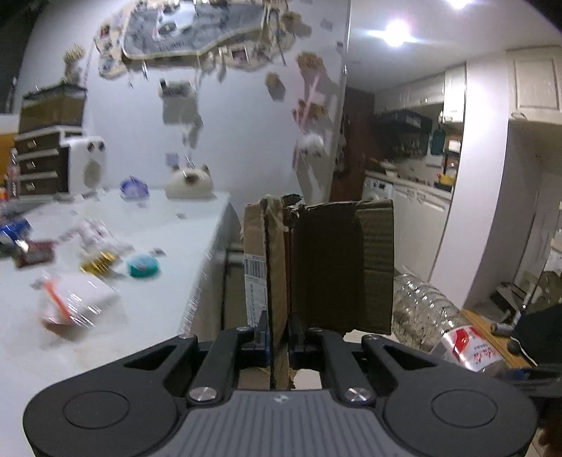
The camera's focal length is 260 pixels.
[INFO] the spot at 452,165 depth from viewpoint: 185 cm
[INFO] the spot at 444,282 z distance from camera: 162 cm
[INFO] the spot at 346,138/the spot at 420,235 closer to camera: the spot at 420,235
